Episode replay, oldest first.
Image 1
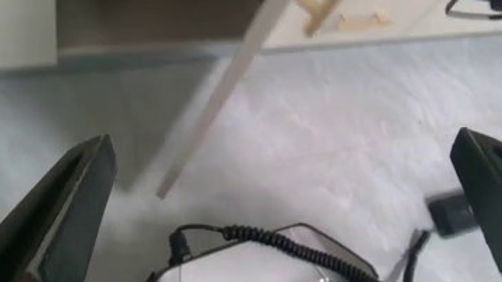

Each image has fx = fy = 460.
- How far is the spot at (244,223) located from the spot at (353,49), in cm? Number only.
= 58.9
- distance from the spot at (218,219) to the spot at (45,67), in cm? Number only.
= 43.2
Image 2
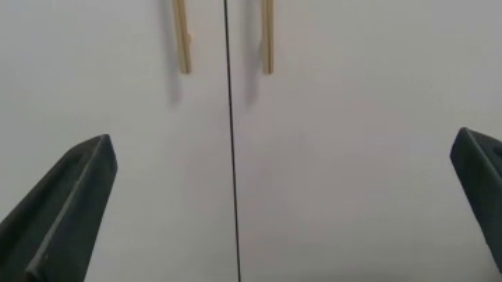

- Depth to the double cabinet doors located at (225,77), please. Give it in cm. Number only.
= 45.3
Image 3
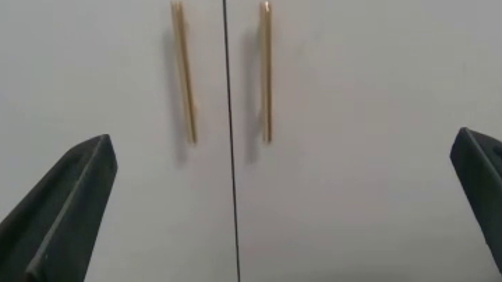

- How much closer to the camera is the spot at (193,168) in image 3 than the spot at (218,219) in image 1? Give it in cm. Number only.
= 38.9
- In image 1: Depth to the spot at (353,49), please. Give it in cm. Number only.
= 122.8
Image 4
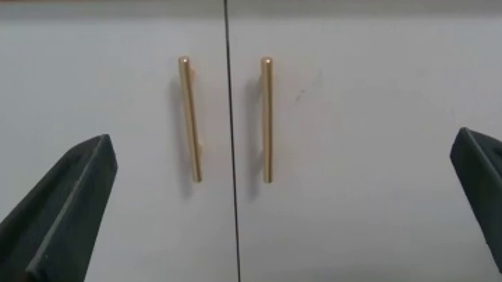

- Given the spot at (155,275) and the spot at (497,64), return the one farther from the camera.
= spot at (155,275)
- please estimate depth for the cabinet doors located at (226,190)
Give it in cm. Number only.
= 52.1
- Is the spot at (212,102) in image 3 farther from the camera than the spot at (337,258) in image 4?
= No
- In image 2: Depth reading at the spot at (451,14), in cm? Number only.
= 42.7
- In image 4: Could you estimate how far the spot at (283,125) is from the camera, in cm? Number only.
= 47.7
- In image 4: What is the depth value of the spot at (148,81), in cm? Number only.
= 44.6
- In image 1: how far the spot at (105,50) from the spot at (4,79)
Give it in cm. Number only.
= 20.9
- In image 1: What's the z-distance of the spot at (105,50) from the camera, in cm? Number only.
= 79.1
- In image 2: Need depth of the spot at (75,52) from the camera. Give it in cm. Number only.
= 43.6
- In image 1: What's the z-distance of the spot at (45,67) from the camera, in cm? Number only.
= 85.4
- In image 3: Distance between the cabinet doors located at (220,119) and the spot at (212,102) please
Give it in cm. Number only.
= 2.1
